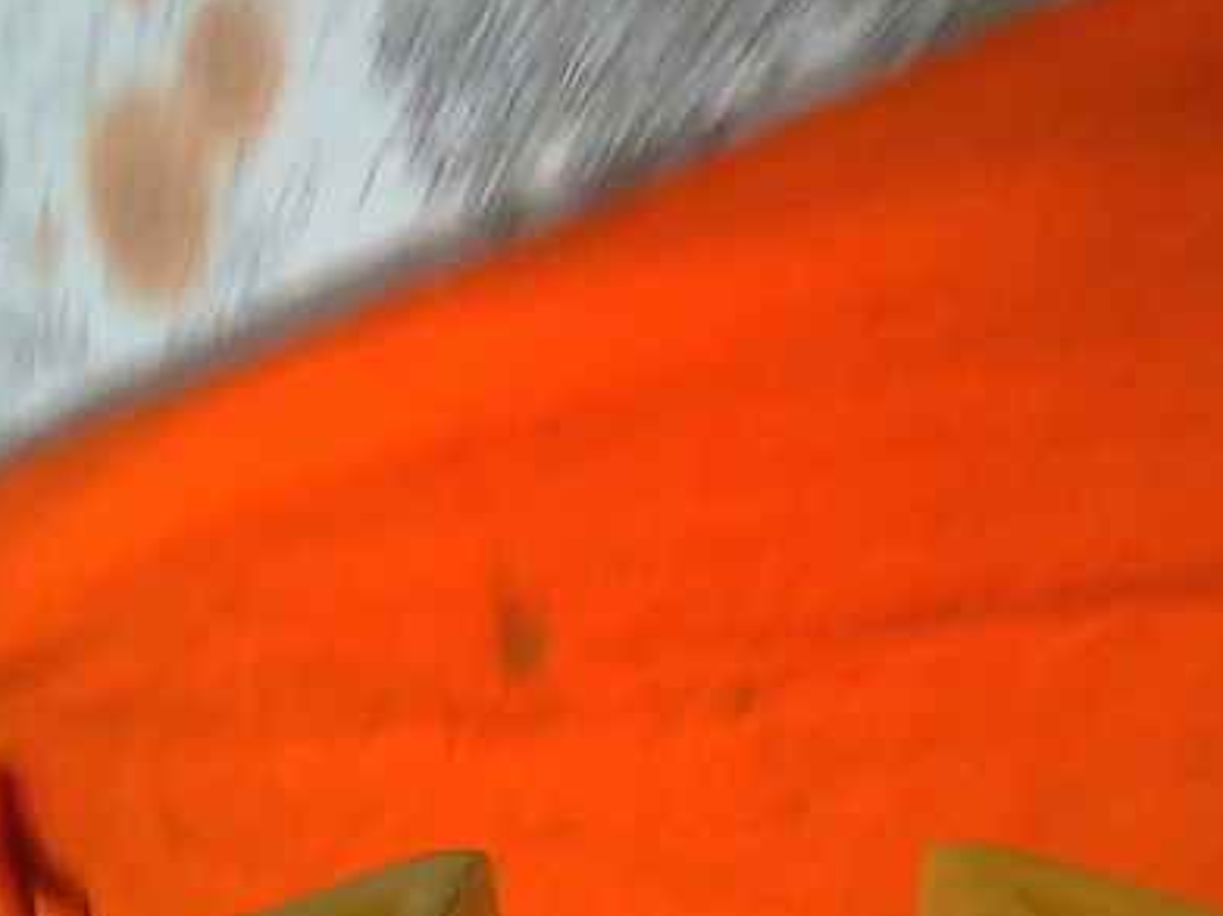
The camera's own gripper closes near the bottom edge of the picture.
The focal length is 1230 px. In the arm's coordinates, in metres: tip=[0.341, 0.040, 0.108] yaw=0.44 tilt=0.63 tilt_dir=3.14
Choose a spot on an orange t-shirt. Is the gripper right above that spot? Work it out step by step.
Orange t-shirt: pixel (999, 501)
Where the gripper would land: (1071, 581)
Gap right in the picture ≈ -0.011 m
Gap up in the picture ≈ 0.010 m
Picture right, in the arm's axes = (cos(yaw), sin(yaw)) = (cos(0.44), sin(0.44)) = (0.905, 0.426)
Picture up, in the arm's axes = (-sin(yaw), cos(yaw)) = (-0.426, 0.905)
Move = gap right × picture right + gap up × picture up = -0.011 × (0.905, 0.426) + 0.010 × (-0.426, 0.905) = (-0.014, 0.004) m
Target = tip + move = (0.341, 0.040) + (-0.014, 0.004) = (0.327, 0.044) m
Distance to move = √((-0.014)² + 0.004²) = 0.015 m
Lined up (within 0.02 m)? 0.015 < 0.02, so yes
